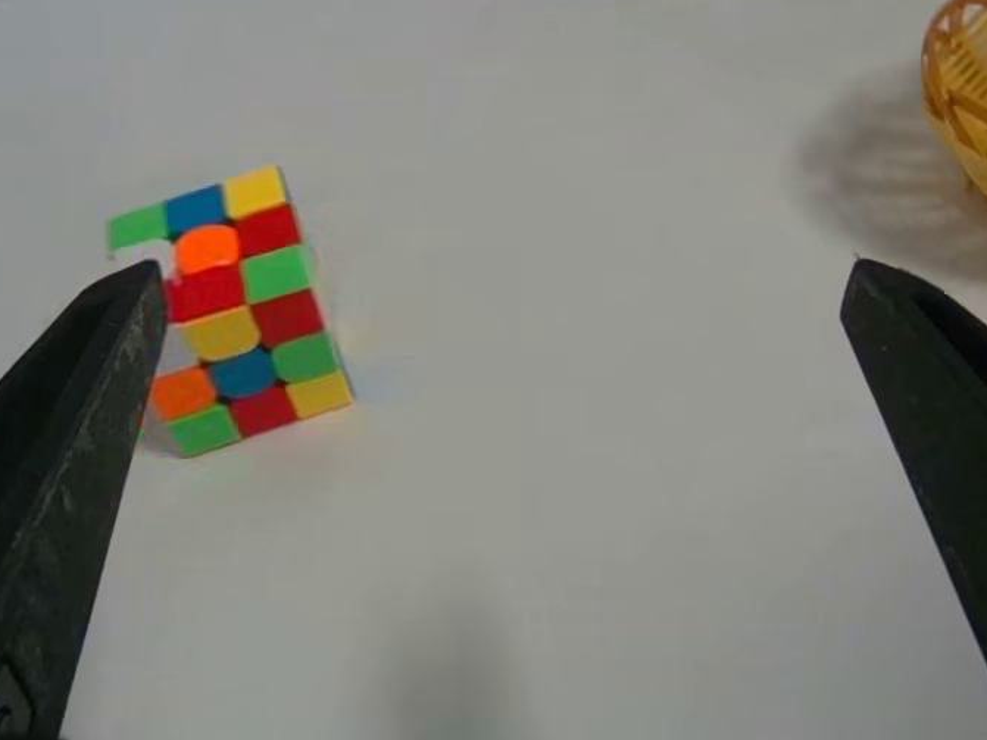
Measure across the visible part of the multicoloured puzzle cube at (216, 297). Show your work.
Real size ≈ 7.5 cm
Endpoints: (182, 194), (260, 431)
Size in pixels = √((260 − 182)² + (431 − 194)²) = 250 px
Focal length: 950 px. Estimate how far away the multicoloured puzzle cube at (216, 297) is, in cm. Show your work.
Distance = focal length × real size / size in pixels = 950 × 7.5 / 250 = 28.5 cm
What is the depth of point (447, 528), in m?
0.263
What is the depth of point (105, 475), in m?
0.100
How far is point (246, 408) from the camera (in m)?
0.285
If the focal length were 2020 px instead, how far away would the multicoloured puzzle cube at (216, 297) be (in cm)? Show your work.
Distance = focal length × real size / size in pixels = 2020 × 7.5 / 250 = 60.6 cm
